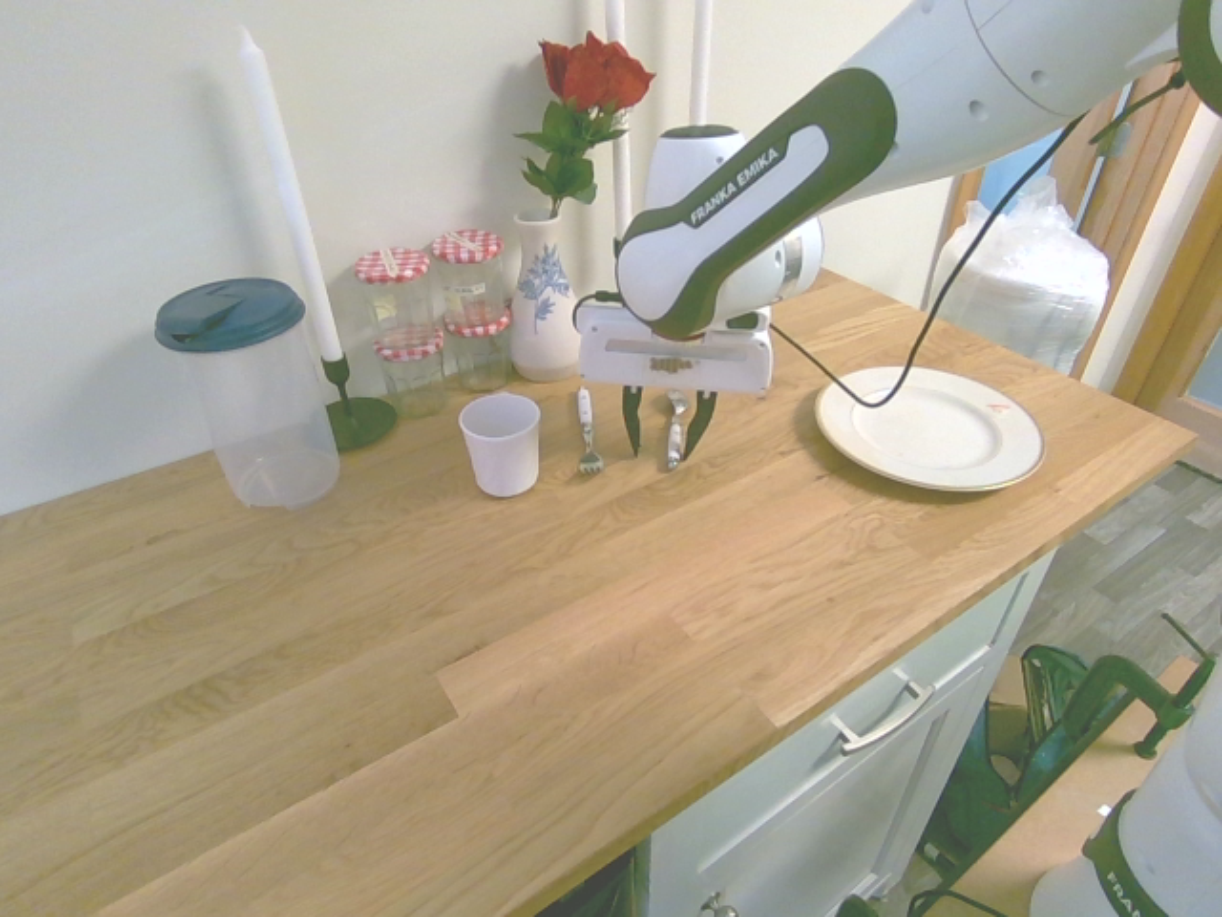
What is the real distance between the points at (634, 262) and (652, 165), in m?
0.138
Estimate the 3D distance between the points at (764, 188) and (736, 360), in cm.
29.1
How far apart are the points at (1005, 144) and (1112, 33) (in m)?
0.073
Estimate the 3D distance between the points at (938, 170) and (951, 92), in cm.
4.9
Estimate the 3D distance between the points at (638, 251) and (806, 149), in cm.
15.2
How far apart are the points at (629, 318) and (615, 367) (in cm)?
5.6
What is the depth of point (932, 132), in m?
0.415
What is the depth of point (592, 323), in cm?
74.1
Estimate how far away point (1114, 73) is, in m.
0.373
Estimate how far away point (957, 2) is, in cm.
38.9
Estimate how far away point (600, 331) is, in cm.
74.4
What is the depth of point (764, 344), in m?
0.732
